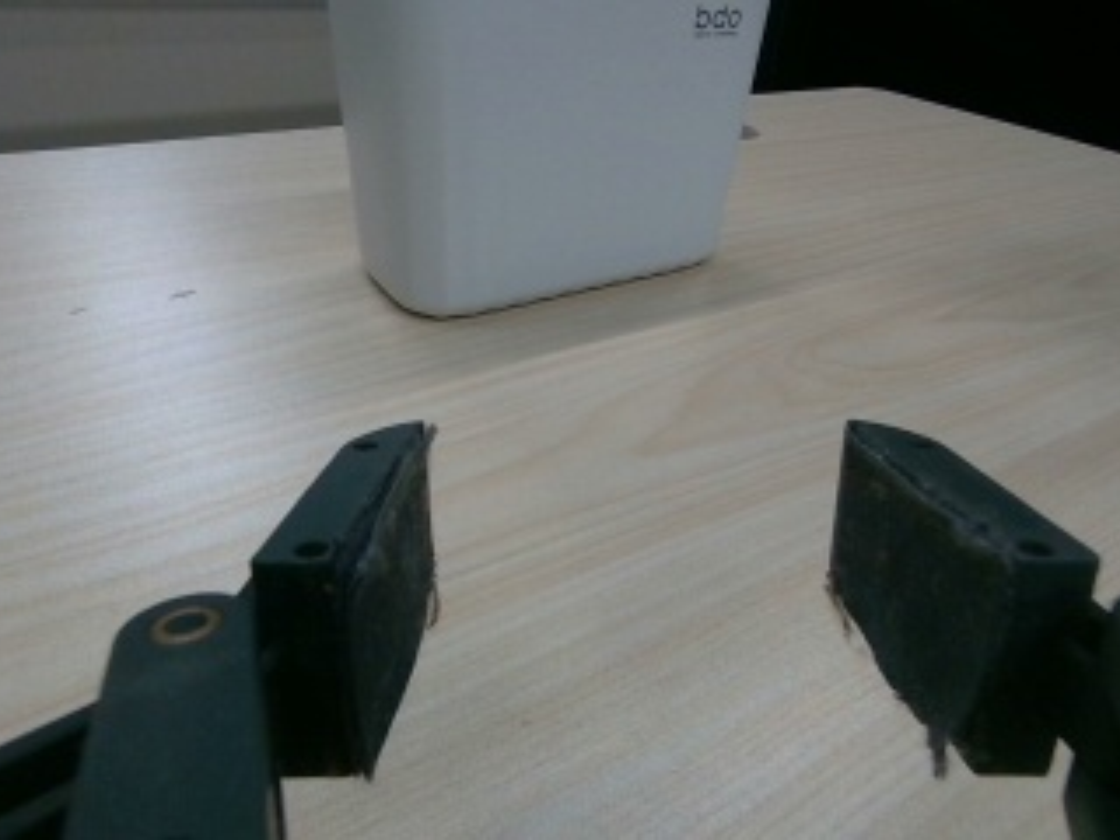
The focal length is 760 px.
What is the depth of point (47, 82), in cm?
125.8
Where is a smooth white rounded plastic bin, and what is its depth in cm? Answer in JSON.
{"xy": [544, 113], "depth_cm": 23.5}
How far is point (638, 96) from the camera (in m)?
0.250
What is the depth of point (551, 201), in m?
0.255
